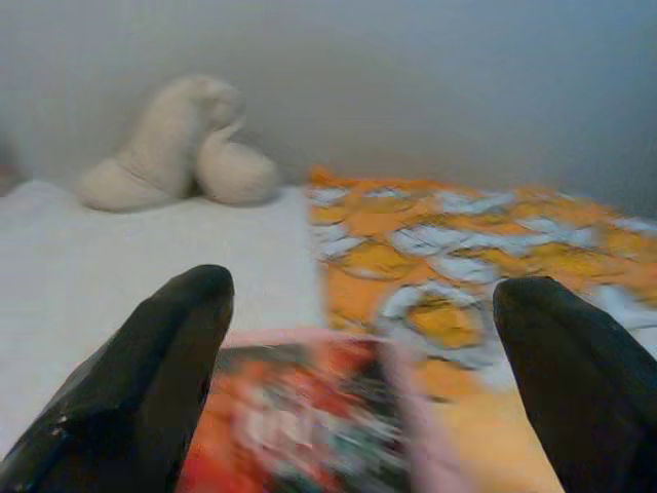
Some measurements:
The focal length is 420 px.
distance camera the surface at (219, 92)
95.0 centimetres
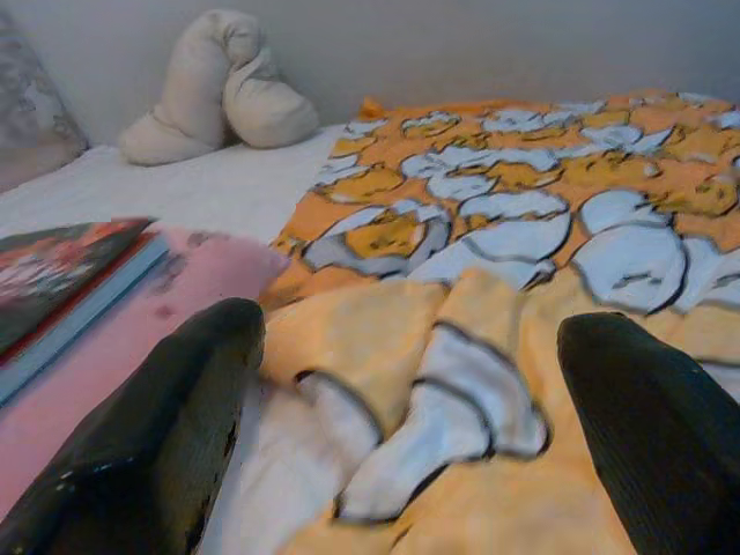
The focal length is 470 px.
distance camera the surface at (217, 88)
105.6 centimetres
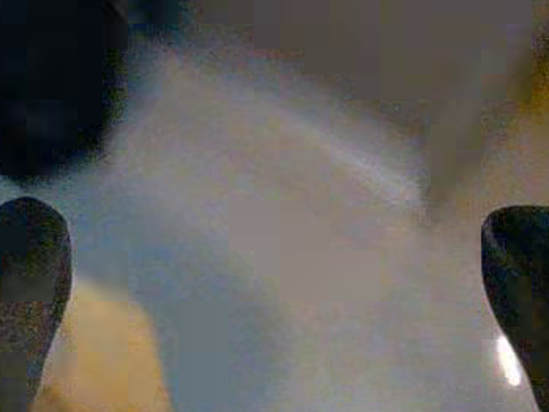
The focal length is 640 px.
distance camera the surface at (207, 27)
96.9 centimetres
